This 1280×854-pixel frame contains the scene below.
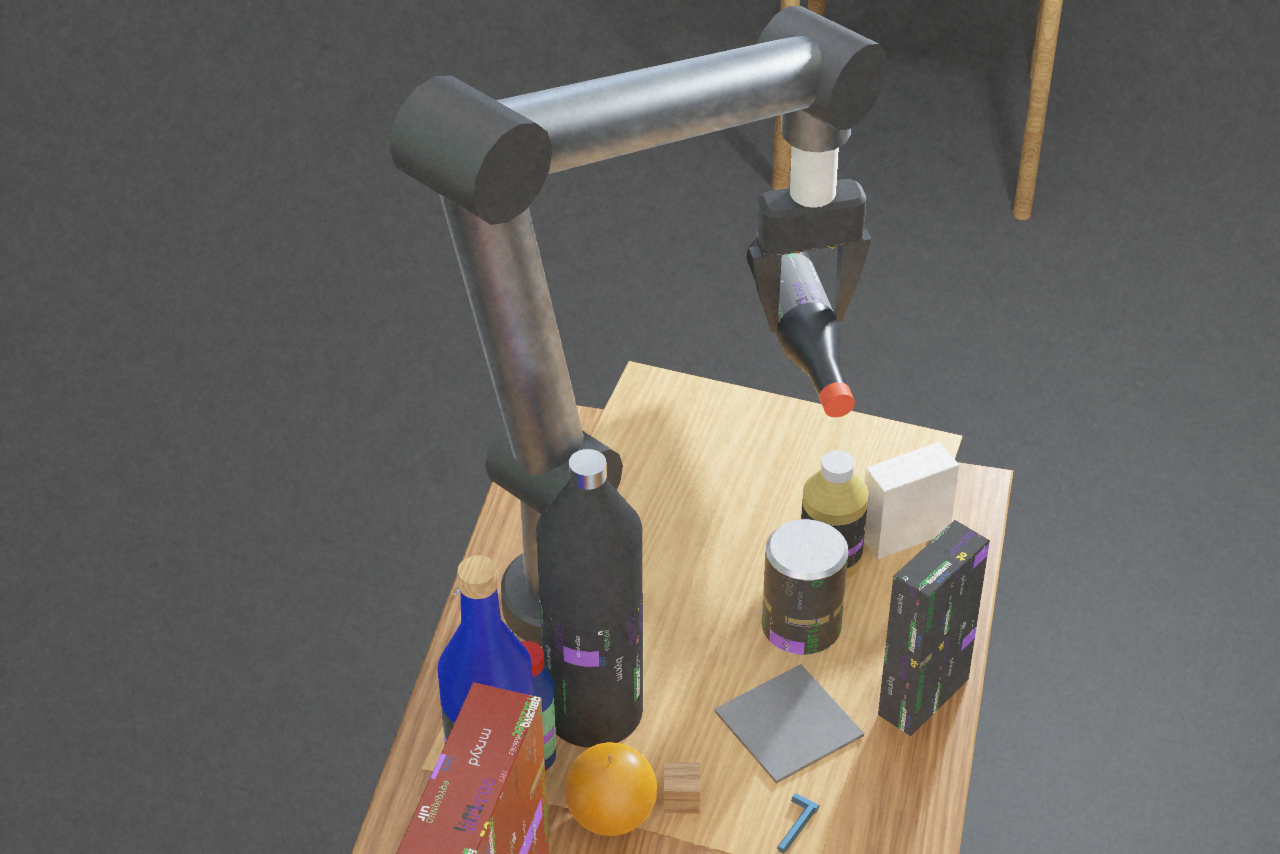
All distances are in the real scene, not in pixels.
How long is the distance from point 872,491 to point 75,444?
1.444 meters

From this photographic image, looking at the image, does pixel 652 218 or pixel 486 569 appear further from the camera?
pixel 652 218

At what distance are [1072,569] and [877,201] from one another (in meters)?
0.811

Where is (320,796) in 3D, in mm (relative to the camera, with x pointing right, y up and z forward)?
(-384, -444, 2703)

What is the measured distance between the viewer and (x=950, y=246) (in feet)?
11.337

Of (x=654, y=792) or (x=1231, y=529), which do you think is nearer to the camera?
(x=654, y=792)

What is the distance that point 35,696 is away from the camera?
2816 millimetres

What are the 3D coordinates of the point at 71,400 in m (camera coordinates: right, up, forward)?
(-0.812, 0.038, 3.209)

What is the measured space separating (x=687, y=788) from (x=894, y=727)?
0.690 feet

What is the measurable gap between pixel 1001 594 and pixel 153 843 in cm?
111.8

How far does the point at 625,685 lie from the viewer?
1944mm

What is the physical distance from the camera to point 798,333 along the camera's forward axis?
217.0 centimetres

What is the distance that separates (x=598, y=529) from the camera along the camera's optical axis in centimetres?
181.7

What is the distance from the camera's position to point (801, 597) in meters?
2.004

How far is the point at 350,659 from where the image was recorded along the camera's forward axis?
2858 millimetres

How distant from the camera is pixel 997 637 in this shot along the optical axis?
288.3 cm

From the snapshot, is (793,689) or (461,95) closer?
(461,95)

